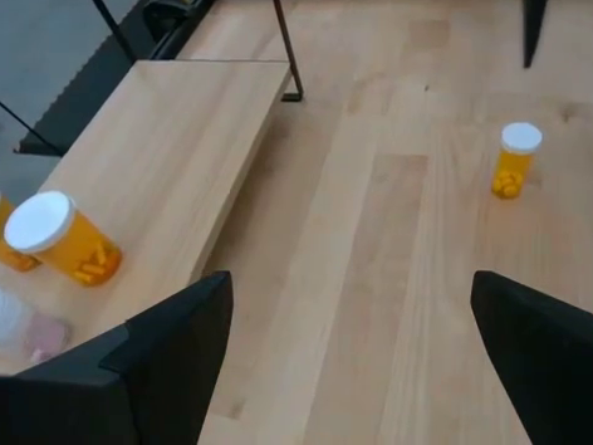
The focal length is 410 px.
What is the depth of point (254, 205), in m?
0.377
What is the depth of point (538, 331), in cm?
7.9
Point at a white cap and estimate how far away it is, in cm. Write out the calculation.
Location: (40, 219)
Edges: (14, 247), (66, 195)
Size in the image = √((66 − 14)² + (247 − 195)²) = 74 px
Real size ≈ 4.4 cm
Distance = focal length × real size / size in the image = 410 × 4.4 / 74 = 24.4 cm
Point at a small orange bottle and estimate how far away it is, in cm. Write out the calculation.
Location: (520, 136)
Edges: (500, 154), (530, 166)
Size in the image = √((530 − 500)² + (166 − 154)²) = 32 px
Real size ≈ 2.3 cm
Distance = focal length × real size / size in the image = 410 × 2.3 / 32 = 29.5 cm
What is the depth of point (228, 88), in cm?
40.7
